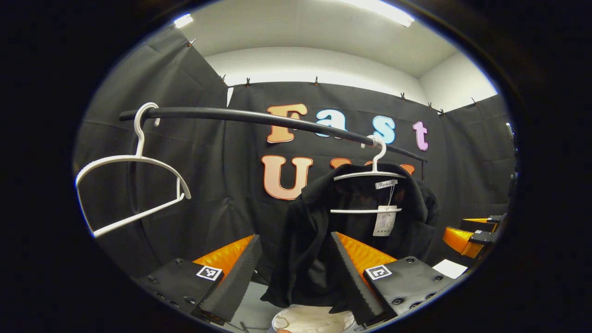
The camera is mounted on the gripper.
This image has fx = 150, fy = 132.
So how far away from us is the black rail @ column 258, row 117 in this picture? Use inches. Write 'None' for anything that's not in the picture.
Somewhere near 7.6 inches.
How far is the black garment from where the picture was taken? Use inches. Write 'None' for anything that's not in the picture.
About 11.1 inches from the camera.
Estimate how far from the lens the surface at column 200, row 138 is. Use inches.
It's 27.7 inches away.
